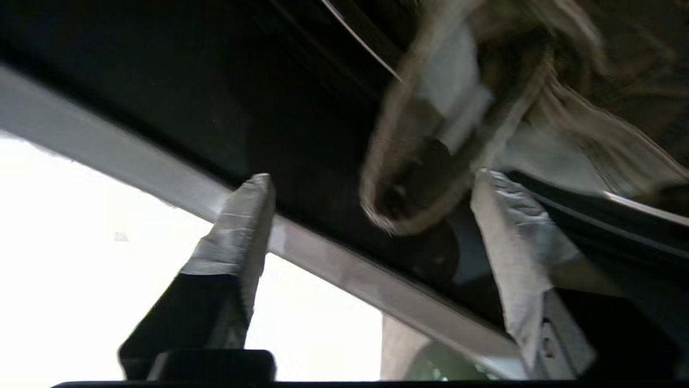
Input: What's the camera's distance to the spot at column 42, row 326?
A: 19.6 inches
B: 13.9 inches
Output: A
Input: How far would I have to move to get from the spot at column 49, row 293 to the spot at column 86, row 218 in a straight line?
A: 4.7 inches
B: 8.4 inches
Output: A
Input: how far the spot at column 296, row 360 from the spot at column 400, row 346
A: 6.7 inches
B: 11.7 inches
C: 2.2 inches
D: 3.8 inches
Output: A
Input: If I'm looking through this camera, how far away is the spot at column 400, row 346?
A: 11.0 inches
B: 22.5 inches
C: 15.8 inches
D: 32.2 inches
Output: B
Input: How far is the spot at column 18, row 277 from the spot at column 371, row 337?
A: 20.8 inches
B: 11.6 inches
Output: A
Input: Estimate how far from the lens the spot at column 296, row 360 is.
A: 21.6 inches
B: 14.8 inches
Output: A
